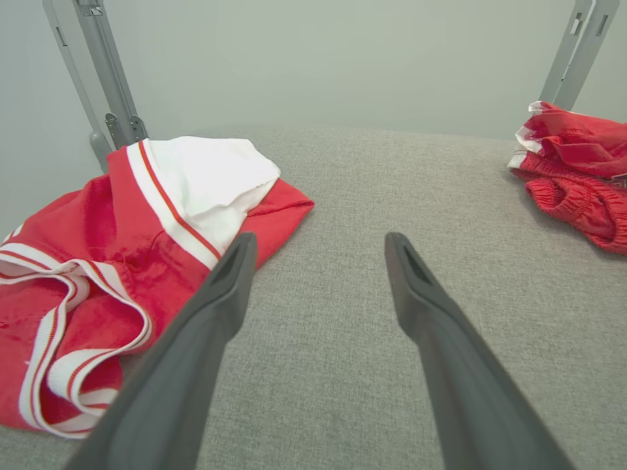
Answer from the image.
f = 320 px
Prompt: Which is nearest the camera out of pixel (525, 333) and pixel (89, 124)?
Response: pixel (525, 333)

Prompt: Which is closer to where the photo was taken from, pixel (25, 426) or pixel (365, 267)?
Response: pixel (25, 426)

Prompt: What's the camera's distance to pixel (471, 62)?
Response: 64.2 centimeters

Prompt: Which one is more in the foreground, pixel (450, 360) or pixel (526, 70)?
Response: pixel (450, 360)

Prompt: Please determine how far apart pixel (450, 360) and pixel (89, 124) are.
Response: 88.9 centimeters

Prompt: In the actual world, pixel (365, 267) is how far from pixel (25, 426)?
Response: 21.6 centimeters

